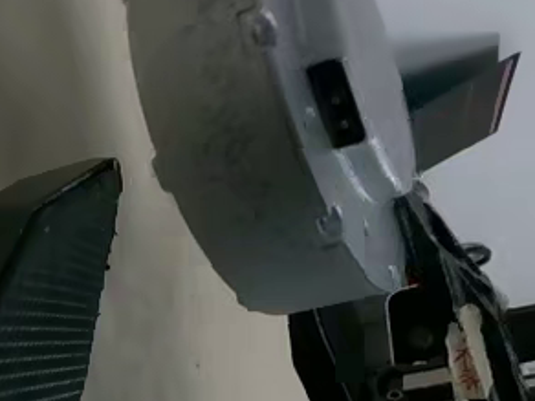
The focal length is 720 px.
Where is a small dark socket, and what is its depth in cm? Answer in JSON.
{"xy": [341, 107], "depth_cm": 10.8}
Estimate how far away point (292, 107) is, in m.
0.098
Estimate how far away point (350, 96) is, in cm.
10.8
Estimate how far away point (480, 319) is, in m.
0.174
